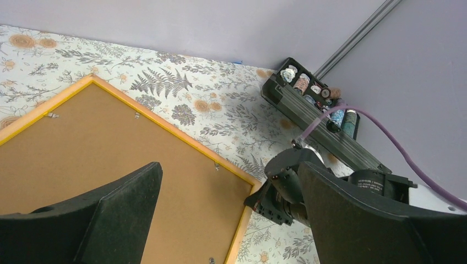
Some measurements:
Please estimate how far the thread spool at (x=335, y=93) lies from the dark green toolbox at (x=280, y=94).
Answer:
15.1 in
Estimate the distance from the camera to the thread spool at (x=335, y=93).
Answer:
31.0 in
